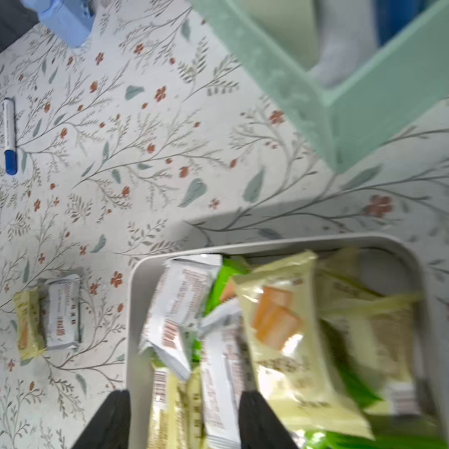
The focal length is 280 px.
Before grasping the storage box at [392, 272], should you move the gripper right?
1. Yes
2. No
1
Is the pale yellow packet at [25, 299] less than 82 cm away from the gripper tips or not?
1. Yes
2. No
1
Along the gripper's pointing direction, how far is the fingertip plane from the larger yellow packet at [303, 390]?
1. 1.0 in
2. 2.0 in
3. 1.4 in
3
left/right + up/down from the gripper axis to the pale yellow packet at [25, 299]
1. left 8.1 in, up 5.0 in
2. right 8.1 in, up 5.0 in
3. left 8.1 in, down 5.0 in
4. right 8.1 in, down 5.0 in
3
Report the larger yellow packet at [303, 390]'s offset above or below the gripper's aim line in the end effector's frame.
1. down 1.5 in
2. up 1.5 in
1
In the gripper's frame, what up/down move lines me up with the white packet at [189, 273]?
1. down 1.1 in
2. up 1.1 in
1
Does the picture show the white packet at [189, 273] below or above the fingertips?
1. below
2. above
2
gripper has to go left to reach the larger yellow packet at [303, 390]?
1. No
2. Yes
1
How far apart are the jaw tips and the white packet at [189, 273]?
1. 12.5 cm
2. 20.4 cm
1
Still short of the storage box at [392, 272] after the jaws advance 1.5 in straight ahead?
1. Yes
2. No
1
